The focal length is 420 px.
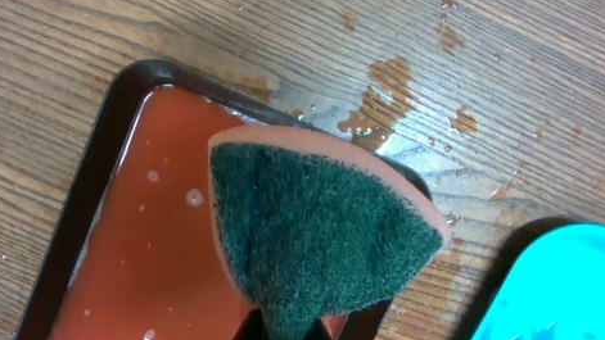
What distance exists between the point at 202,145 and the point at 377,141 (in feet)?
0.360

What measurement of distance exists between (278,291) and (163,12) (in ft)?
0.740

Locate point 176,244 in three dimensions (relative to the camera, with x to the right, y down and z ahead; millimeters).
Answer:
(-80, 47, 259)

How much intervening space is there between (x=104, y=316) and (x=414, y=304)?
20.2 cm

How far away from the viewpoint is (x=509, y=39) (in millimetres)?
272

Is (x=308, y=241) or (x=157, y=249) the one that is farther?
(x=157, y=249)

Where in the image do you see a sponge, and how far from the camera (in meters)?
(320, 230), 0.083 meters

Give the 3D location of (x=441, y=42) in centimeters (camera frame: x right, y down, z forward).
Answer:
(8.7, -8.0, 26.9)

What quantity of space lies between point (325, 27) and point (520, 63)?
127mm

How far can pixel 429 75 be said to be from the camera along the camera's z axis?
0.882 ft

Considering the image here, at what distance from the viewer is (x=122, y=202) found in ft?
0.830

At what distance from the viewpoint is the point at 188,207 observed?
0.257 meters

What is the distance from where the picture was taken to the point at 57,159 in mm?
253

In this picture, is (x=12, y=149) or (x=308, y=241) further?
(x=12, y=149)

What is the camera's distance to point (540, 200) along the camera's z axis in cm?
28.0

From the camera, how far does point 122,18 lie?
0.825 ft

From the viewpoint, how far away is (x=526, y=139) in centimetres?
27.7
